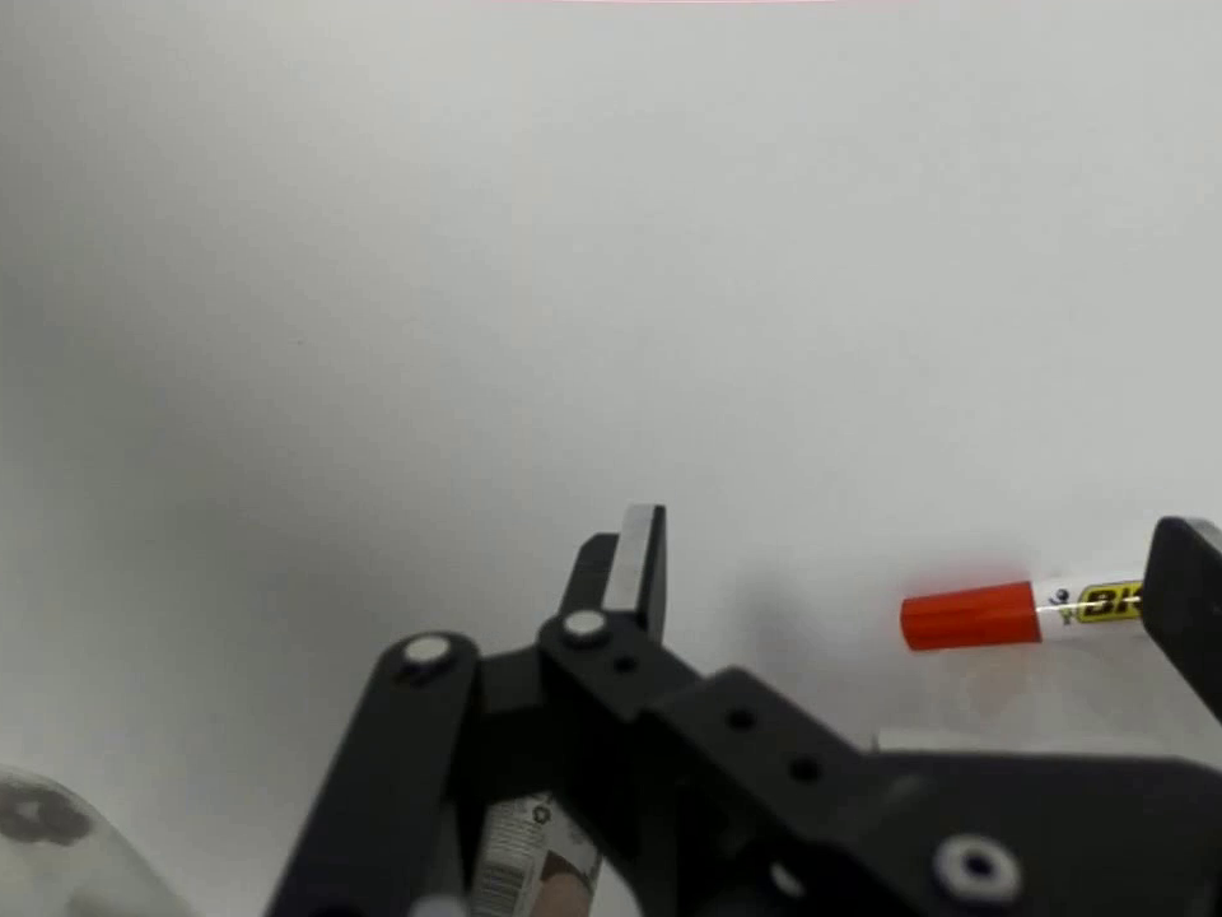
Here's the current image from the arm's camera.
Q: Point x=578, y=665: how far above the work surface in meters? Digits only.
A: 0.127
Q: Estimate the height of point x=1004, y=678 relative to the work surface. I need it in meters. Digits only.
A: 0.000
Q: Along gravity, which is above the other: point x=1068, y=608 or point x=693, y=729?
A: point x=693, y=729
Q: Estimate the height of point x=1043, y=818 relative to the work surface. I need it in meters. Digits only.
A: 0.148
